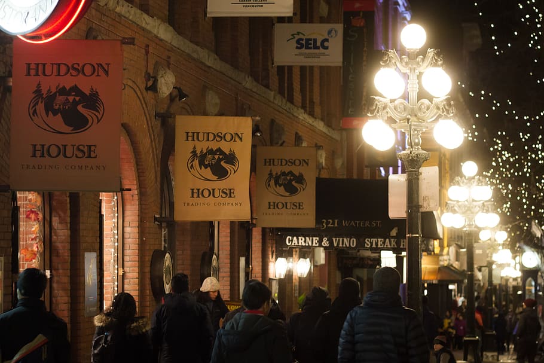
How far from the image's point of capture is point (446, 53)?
259 feet

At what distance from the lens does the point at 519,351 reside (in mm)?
25359

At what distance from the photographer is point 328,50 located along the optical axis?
71.7 ft

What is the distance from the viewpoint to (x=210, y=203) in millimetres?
15867

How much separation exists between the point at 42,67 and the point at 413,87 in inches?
210

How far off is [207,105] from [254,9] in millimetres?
4468

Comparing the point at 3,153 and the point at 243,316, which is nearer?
the point at 243,316

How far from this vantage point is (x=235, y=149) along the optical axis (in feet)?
52.5

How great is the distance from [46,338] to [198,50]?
11.6m

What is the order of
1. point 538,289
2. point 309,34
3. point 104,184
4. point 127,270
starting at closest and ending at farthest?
1. point 104,184
2. point 127,270
3. point 309,34
4. point 538,289

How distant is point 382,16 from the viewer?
43.8 meters

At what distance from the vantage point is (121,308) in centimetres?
909

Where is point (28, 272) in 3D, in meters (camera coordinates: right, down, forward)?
(-1.80, 0.67, 7.66)

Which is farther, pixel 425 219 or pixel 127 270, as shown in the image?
pixel 425 219

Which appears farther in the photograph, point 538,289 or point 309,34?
point 538,289

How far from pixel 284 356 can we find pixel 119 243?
8.24 meters

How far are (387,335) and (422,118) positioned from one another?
6197 mm

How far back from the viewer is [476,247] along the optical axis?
40.2 m

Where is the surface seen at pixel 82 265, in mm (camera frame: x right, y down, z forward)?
(-2449, 1088, 13336)

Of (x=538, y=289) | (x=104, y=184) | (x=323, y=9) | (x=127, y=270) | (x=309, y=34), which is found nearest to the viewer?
(x=104, y=184)

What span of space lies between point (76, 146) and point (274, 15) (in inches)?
194

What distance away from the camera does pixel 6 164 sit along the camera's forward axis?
1141 cm

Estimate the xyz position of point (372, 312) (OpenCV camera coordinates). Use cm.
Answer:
(80, 103, 816)
